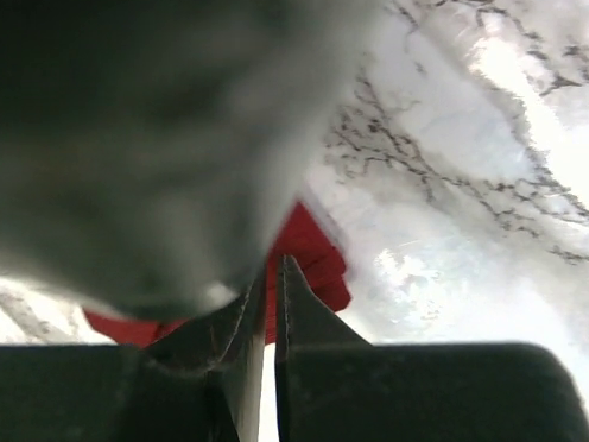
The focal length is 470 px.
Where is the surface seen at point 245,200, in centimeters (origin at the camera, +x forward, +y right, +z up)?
(16.2, -1.7, 0.7)

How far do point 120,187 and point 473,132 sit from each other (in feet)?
0.363

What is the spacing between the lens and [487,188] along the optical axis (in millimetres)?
150

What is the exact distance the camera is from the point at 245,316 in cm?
9.9

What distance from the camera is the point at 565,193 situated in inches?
5.70

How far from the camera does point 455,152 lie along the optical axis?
149 millimetres

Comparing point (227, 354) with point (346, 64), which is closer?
point (227, 354)

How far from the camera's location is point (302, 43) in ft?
0.474

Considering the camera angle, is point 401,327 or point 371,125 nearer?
point 371,125

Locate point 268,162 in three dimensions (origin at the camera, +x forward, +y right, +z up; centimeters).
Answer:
(16.1, -0.9, 2.0)

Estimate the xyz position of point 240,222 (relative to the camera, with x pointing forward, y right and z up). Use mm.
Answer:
(165, -19, -1)

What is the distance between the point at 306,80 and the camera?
0.495 ft

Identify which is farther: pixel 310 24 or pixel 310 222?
pixel 310 222

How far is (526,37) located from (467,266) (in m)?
0.075

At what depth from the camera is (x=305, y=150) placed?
16.2 centimetres

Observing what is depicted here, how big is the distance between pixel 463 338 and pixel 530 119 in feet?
0.265

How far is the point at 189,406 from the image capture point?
0.049 meters

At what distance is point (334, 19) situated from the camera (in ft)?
0.466

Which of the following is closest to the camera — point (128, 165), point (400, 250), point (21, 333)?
point (128, 165)

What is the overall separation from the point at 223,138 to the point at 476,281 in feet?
0.326

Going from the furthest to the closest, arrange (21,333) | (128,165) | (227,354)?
(21,333)
(128,165)
(227,354)

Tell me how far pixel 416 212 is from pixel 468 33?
5.8 cm

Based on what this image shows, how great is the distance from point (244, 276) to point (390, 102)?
7.2 cm
